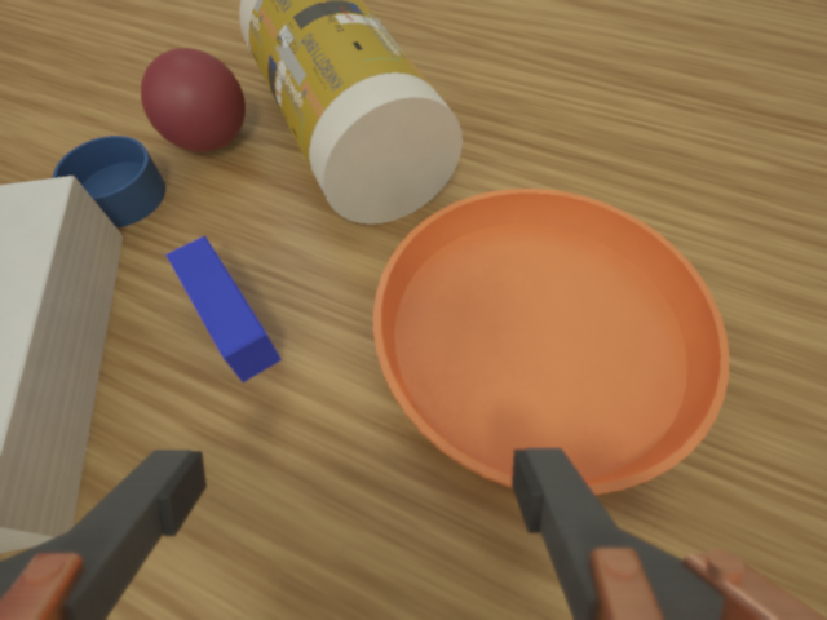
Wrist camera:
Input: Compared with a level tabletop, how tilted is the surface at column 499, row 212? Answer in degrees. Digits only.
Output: 70
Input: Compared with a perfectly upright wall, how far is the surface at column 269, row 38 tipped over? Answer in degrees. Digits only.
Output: 37
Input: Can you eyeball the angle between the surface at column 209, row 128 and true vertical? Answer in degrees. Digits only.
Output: 0
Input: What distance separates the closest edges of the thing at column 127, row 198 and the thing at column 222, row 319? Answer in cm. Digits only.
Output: 4
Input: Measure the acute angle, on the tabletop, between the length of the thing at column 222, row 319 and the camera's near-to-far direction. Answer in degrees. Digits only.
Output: 34
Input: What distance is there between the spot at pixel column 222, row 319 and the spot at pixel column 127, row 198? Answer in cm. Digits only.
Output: 8
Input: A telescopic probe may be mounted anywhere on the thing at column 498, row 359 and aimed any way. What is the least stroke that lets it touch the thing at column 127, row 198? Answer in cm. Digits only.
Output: 11
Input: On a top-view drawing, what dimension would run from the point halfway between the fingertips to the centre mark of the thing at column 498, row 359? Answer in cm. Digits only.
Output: 8
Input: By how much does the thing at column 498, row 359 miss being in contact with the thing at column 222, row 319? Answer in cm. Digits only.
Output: 3
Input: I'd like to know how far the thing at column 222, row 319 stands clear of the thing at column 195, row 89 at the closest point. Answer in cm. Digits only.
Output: 6
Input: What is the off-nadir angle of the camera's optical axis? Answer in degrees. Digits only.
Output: 31
